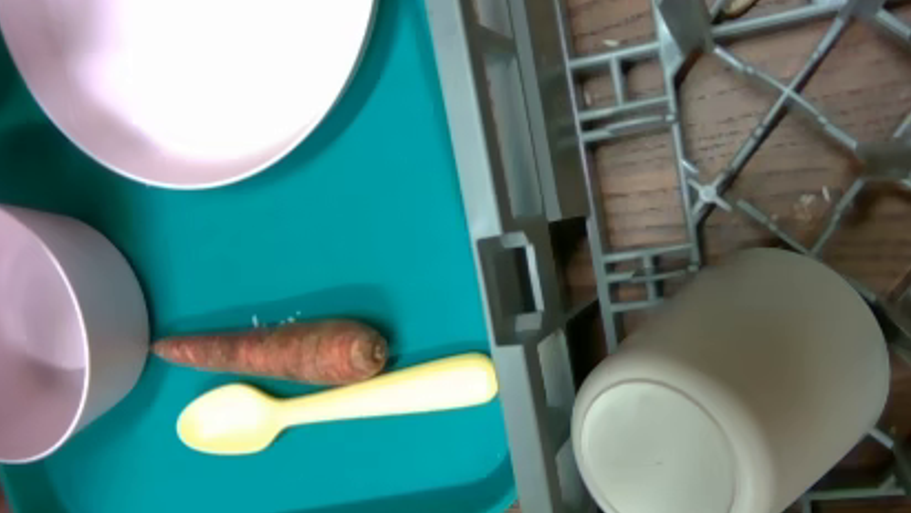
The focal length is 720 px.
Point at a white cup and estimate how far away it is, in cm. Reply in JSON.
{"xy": [730, 399], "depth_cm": 16.3}
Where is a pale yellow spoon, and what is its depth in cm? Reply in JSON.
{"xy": [235, 419], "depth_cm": 32.6}
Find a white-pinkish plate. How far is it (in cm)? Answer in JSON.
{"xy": [186, 14], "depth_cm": 30.6}
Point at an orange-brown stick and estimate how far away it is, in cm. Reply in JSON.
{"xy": [323, 352], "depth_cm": 29.4}
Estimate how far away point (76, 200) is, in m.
0.344
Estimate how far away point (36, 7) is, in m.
0.311
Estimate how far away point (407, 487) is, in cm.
32.5
